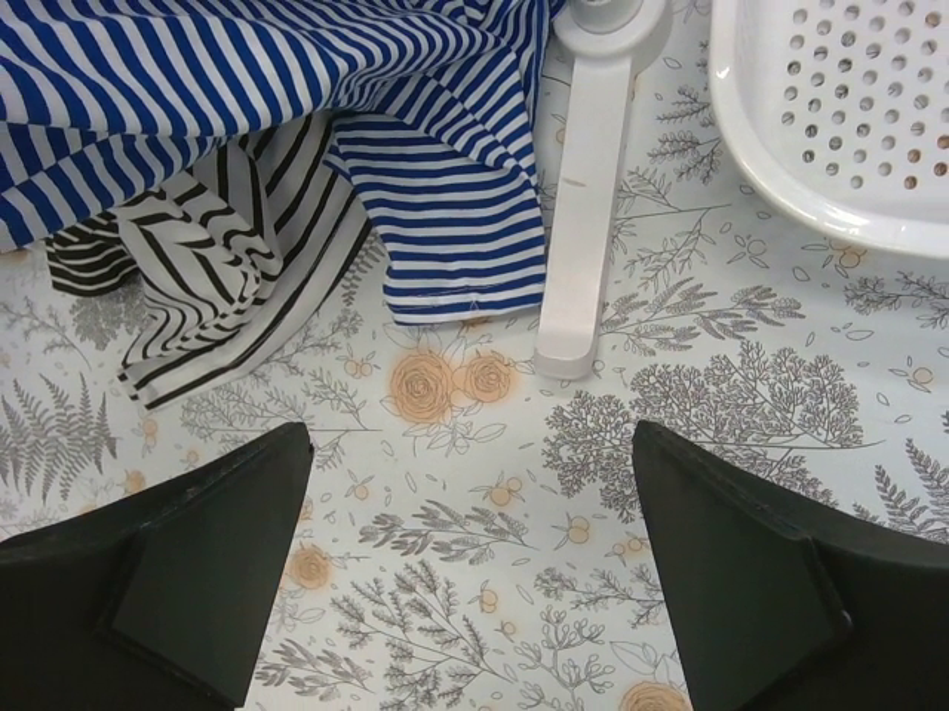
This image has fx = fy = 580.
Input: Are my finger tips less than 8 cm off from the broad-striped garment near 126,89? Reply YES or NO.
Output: NO
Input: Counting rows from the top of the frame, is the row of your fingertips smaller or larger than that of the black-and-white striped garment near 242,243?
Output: larger
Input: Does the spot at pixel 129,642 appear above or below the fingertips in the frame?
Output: below
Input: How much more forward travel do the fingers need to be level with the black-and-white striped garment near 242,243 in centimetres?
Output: 17 cm
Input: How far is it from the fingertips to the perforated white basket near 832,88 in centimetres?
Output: 26 cm
